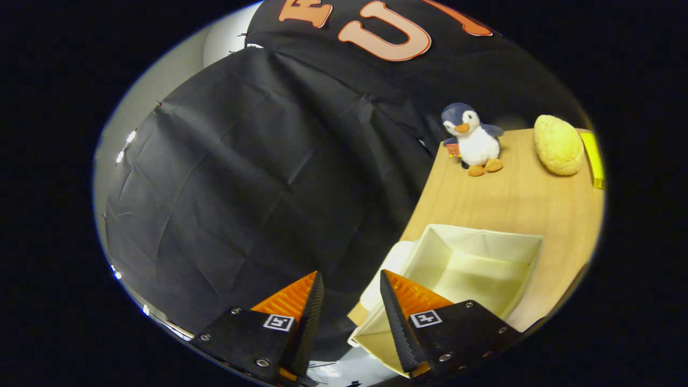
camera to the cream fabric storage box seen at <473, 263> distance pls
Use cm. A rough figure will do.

27

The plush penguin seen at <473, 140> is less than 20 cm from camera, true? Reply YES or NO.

NO.

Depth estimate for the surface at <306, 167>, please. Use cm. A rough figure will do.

74

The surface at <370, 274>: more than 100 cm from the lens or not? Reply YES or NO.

NO.

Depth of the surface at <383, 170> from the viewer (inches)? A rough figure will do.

35

